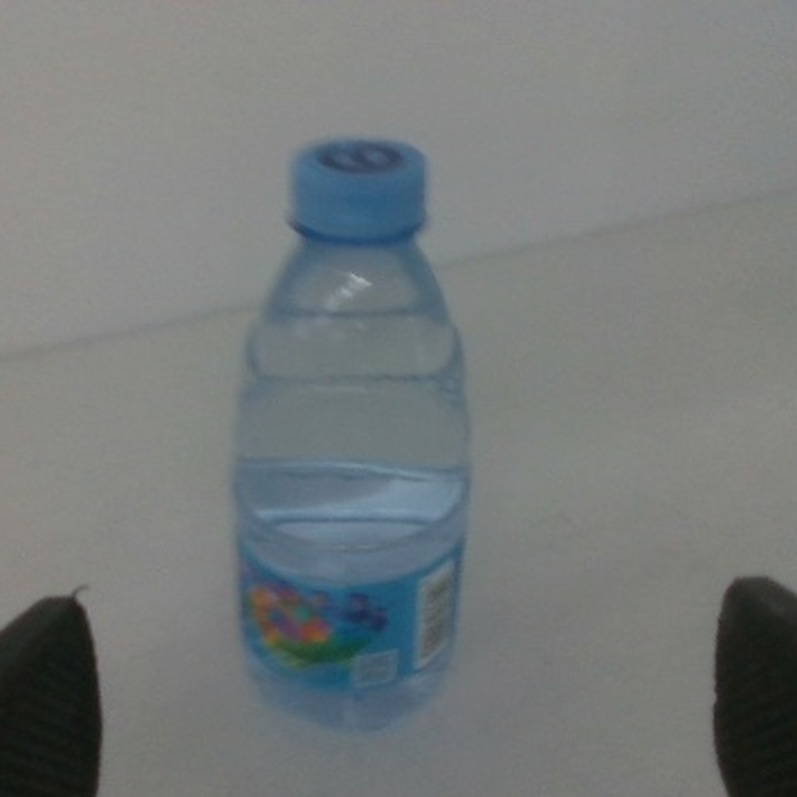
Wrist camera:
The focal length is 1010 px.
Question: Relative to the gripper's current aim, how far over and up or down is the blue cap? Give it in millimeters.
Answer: Left by 5 mm, then up by 35 mm.

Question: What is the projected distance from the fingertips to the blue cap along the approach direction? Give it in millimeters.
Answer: 113 mm.

